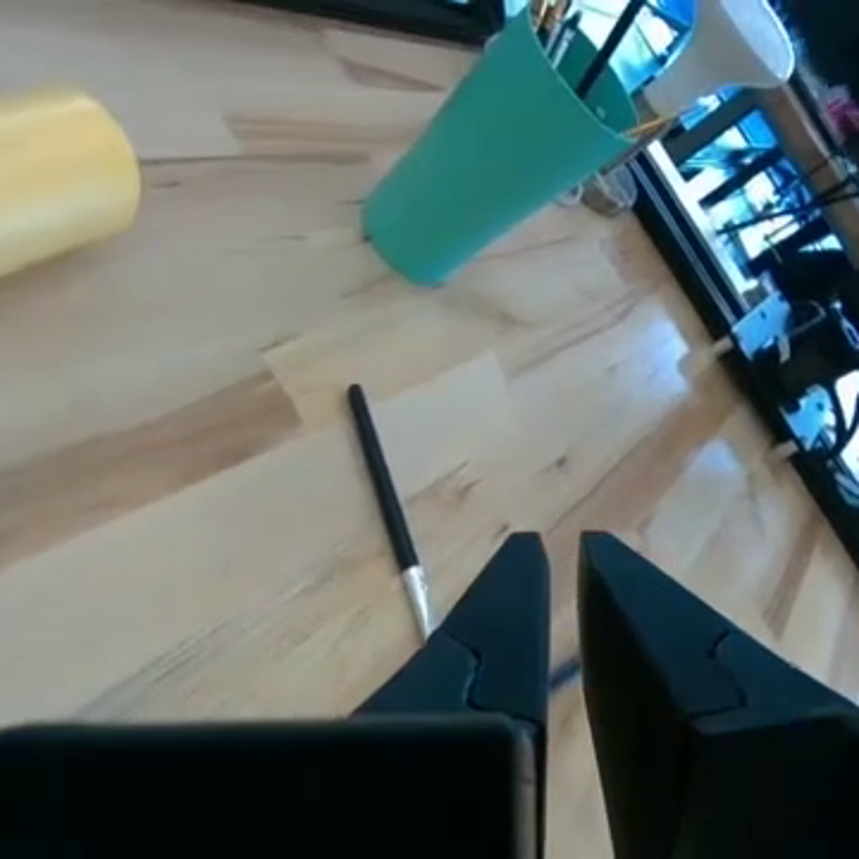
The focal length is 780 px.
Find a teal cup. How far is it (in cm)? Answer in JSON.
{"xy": [514, 141], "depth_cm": 34.2}
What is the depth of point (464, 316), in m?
0.430
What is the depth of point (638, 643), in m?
0.078
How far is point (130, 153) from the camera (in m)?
0.256
